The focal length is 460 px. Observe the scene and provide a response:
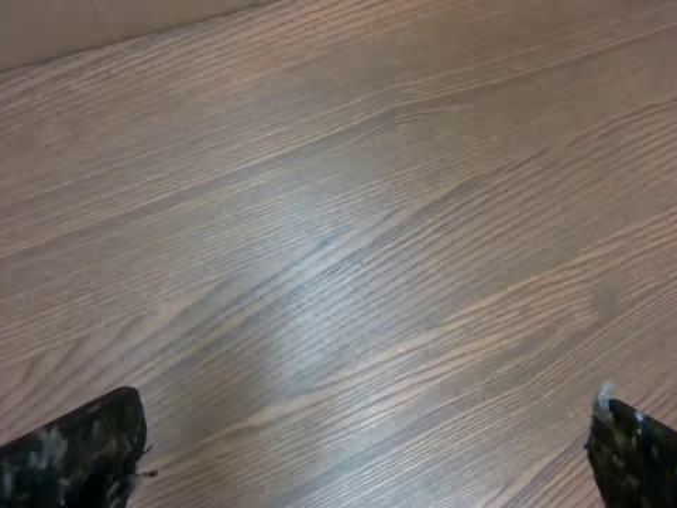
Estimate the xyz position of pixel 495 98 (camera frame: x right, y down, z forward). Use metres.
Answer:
(0.178, -0.176, 0.503)

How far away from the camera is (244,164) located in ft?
1.483

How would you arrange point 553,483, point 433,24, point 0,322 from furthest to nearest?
point 433,24 → point 553,483 → point 0,322

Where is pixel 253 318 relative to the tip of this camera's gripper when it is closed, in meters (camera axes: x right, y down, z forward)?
(-0.083, 0.025, 0.330)

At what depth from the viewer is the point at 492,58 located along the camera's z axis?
513mm

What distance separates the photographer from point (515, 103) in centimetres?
50.5

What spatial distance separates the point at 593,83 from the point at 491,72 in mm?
132

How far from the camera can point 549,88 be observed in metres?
0.516

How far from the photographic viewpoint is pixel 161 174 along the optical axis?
1.443 feet

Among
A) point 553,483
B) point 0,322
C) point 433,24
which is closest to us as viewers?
point 0,322

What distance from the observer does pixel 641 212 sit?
1.640 ft

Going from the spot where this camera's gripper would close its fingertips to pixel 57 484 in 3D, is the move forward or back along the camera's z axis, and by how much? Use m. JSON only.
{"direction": "back", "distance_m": 0.021}

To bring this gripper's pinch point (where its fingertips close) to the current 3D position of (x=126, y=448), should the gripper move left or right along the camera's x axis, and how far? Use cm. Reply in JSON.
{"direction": "left", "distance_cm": 4.8}

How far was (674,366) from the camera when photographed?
46.8 centimetres

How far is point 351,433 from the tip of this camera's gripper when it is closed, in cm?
34.5

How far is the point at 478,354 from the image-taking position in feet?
1.456

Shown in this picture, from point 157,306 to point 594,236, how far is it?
1.485 feet

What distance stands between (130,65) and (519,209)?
418 millimetres

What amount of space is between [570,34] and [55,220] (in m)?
0.593

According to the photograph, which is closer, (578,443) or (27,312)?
(27,312)

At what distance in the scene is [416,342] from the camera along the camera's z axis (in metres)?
0.439

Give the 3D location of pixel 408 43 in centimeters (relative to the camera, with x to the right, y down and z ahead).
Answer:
(7.8, -23.4, 50.2)

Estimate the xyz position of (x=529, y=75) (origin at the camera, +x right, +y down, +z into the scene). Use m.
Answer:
(0.223, -0.208, 0.516)

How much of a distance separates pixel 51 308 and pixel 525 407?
442mm

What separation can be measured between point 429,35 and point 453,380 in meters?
0.375

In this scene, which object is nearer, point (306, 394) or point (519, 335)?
point (306, 394)
